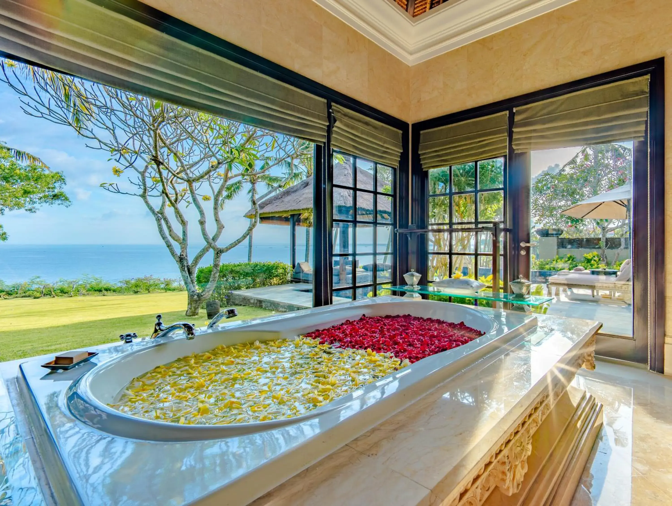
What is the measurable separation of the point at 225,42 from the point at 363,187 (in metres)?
1.68

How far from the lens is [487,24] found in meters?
3.08

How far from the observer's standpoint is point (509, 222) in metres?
3.15

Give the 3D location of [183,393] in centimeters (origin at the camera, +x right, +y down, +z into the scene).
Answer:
(-59, 55, 133)

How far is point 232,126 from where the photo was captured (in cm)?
518

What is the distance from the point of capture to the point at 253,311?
5.94 meters

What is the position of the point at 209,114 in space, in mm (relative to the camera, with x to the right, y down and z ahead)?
(-786, -860, 2115)

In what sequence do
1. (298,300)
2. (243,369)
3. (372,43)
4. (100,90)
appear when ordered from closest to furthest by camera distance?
(243,369), (372,43), (100,90), (298,300)

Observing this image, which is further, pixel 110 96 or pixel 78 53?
pixel 110 96

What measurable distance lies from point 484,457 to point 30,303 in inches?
200

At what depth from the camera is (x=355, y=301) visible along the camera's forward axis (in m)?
2.67

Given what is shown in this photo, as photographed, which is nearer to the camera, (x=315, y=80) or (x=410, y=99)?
(x=315, y=80)

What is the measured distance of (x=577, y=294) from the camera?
2.97 meters

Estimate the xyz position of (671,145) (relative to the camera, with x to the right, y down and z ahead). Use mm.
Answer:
(2367, -756, 2408)

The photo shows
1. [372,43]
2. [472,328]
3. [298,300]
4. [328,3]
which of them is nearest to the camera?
[472,328]

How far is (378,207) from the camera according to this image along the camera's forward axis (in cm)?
352

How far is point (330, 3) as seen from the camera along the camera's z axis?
2.73 m

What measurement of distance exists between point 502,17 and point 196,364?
3612 millimetres

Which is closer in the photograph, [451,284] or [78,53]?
[78,53]

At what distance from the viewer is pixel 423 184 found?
3.75m

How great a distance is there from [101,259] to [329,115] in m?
3.63

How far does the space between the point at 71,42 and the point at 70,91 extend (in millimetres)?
2807

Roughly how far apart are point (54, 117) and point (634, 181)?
547 cm
